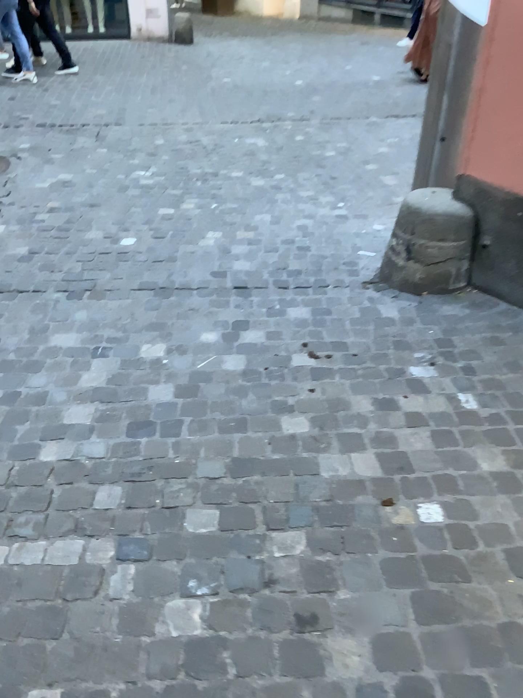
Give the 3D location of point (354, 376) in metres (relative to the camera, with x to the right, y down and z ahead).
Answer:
(0.35, 0.13, 2.17)

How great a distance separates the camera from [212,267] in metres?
2.99

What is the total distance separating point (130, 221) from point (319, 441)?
2174mm

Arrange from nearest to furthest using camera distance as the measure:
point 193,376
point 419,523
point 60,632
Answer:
point 60,632 < point 419,523 < point 193,376

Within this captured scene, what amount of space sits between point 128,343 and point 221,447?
2.44ft

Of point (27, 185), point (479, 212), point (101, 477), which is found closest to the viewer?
point (101, 477)

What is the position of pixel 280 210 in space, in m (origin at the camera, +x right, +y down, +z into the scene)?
(0.13, -0.83, 3.66)

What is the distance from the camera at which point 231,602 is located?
1.36 meters

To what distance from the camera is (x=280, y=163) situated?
4457 mm

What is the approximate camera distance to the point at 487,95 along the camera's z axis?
2467mm

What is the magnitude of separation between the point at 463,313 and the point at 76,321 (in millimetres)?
1700

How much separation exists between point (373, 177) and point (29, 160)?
103 inches

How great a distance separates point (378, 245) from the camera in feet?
10.6

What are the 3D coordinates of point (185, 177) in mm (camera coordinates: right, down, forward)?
(-541, -1180, 4188)

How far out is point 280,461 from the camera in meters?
1.78

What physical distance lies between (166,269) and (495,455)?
1.82 meters

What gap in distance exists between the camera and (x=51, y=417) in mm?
1965

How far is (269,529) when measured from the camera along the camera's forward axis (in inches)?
61.1

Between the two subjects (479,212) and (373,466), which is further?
(479,212)

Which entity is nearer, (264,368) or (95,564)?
(95,564)

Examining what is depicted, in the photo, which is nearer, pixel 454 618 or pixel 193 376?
pixel 454 618

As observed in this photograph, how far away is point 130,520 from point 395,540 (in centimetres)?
70

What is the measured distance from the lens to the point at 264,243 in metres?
3.25
